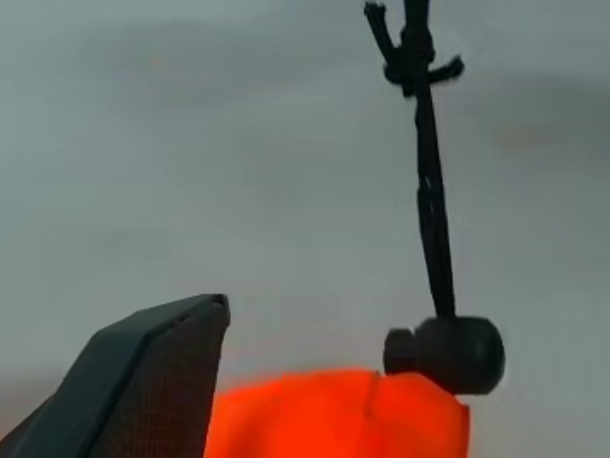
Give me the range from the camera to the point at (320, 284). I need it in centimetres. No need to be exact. The camera is 17 cm from the point at (320, 284).
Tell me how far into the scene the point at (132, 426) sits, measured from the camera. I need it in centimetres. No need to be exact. It's roughly 7 cm from the lens.
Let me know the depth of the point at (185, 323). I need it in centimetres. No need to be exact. About 9 cm from the camera.
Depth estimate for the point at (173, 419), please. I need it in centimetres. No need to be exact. 8 cm.
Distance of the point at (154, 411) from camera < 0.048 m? No.
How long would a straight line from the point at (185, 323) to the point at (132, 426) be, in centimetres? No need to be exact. The distance is about 2 cm.
